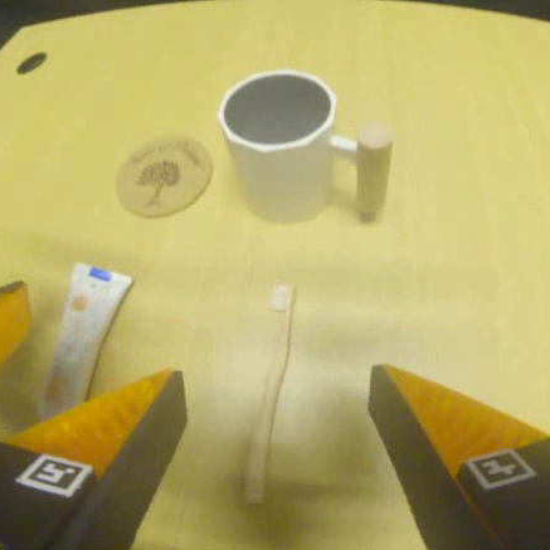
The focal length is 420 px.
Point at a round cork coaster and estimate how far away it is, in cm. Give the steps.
Pixel: (164, 174)
Endpoints: (117, 193), (212, 161)
Span in pixels = √((212 - 117)² + (193 - 161)²) = 100 px
Physical span ≈ 8.5 cm
Depth = focal length · physical span / span in pixels = 420 · 8.5 / 100 = 35.7 cm
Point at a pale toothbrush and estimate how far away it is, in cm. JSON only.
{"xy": [275, 379], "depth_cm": 24.3}
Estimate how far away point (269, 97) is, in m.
0.264
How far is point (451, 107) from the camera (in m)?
0.367
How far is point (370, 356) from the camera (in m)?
0.247
